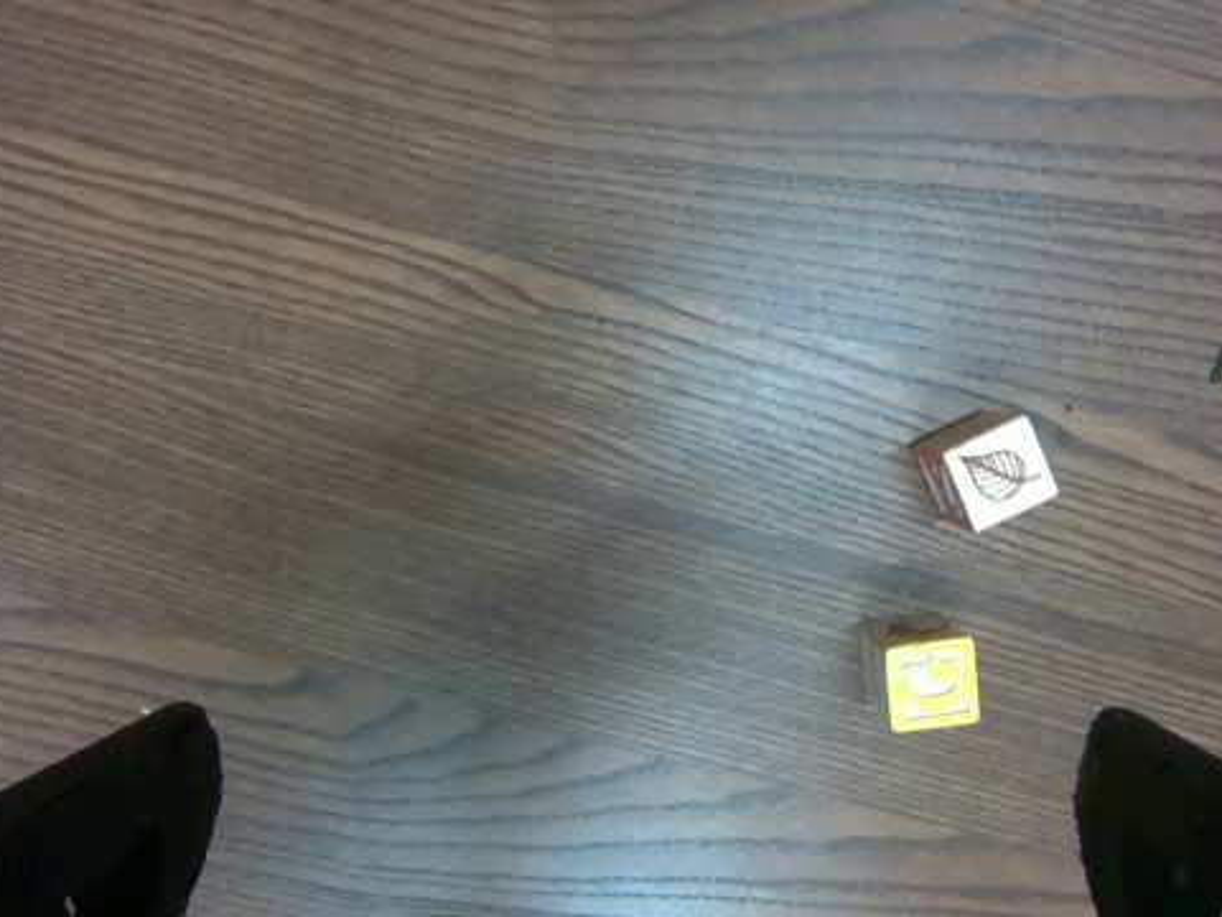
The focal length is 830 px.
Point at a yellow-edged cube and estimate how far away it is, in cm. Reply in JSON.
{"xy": [920, 663], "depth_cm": 26.9}
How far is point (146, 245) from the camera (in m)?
0.286
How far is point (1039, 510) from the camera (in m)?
0.300
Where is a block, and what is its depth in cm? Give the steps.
Location: (981, 459)
Edge pixels: (933, 492), (1040, 445)
Size in pixels = sqrt((1040 - 933)^2 + (492 - 445)^2) = 117 px
Real size ≈ 3.7 cm
Depth = focal length * real size / size in pixels = 830 * 3.7 / 117 = 26.2 cm
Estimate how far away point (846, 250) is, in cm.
29.2
